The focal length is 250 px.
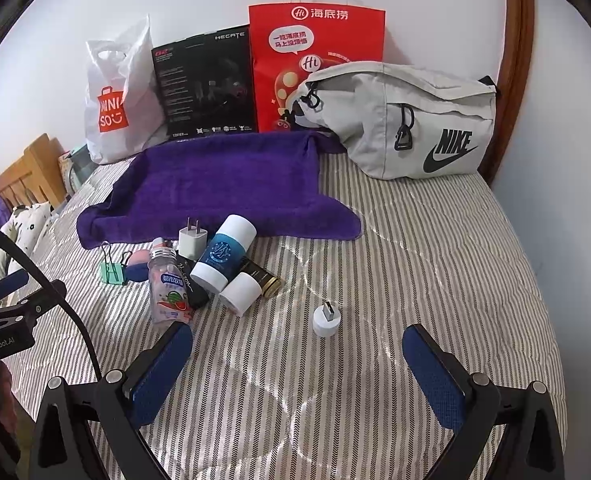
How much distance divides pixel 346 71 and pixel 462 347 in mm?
356

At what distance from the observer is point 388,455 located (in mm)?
129

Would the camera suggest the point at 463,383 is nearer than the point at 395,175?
Yes

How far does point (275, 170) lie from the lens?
1.223 feet

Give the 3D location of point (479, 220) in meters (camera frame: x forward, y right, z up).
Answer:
(0.305, 0.286, 0.035)

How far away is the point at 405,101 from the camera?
27.3 centimetres

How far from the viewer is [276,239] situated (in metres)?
0.283

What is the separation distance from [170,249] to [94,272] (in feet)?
0.503

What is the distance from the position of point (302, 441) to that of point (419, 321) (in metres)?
0.154

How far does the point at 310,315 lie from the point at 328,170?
0.244 meters

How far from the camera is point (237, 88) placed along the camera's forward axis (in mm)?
402

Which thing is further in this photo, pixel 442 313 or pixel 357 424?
pixel 442 313

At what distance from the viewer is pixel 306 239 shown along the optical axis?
281 mm

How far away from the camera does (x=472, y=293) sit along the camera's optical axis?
224mm

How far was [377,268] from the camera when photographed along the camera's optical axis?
0.253 m

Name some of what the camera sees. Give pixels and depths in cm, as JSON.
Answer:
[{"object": "boxy white charger plug", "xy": [191, 241], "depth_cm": 25.0}, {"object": "white cylindrical tube", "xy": [223, 253], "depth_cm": 22.0}]

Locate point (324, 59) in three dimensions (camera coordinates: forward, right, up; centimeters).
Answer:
(33.2, 4.8, 30.5)
